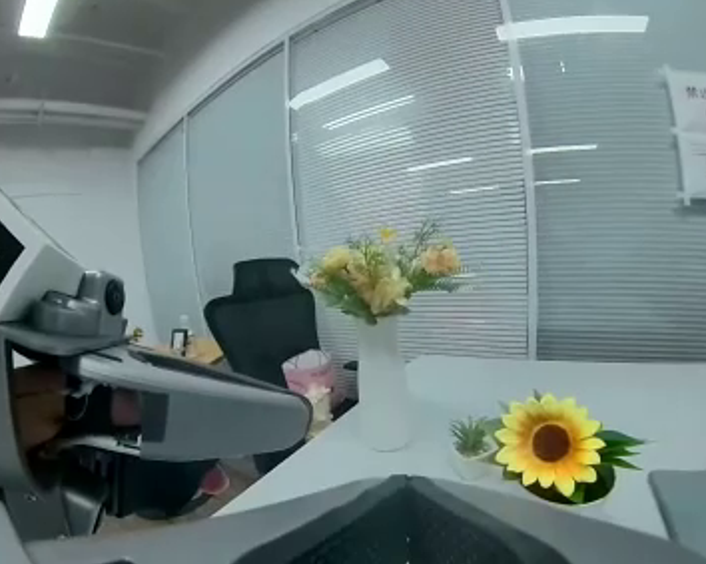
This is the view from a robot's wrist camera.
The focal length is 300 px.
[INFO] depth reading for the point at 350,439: 51.9 cm
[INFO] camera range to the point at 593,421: 18.7 cm
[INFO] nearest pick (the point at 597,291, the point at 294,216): the point at 597,291
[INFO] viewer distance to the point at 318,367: 119.5 cm
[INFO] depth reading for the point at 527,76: 90.8 cm
